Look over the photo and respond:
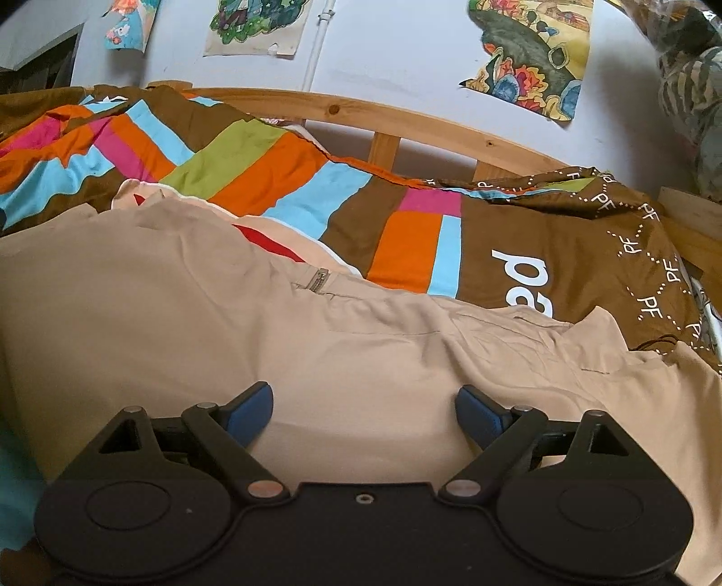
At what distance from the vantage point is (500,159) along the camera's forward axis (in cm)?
51.2

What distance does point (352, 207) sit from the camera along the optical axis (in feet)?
1.37

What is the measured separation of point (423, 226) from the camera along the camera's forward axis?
0.39 metres

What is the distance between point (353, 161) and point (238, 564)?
1.885 ft

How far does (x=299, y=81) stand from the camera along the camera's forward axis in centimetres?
58.0

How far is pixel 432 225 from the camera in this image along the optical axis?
0.40 metres

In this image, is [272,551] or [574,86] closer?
[272,551]

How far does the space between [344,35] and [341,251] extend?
0.54 meters

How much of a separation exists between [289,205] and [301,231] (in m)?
0.07

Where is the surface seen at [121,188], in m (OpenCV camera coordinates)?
(-0.306, -0.155, 0.313)

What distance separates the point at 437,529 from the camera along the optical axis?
0.152 ft

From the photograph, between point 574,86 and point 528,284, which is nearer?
point 528,284

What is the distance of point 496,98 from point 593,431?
26.12 inches

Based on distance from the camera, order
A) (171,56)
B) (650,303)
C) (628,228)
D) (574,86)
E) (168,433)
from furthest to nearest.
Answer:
1. (171,56)
2. (574,86)
3. (628,228)
4. (650,303)
5. (168,433)

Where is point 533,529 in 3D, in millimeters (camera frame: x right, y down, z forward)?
(28, 36, 42)

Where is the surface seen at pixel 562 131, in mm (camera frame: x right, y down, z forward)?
(389, -361, 514)

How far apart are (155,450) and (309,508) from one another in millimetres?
40

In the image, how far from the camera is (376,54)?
0.53 metres

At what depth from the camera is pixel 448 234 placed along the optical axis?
0.39 meters

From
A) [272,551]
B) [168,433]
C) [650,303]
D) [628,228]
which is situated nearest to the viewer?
[272,551]

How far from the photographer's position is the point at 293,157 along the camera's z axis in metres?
0.49

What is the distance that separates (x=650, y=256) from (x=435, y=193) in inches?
13.46
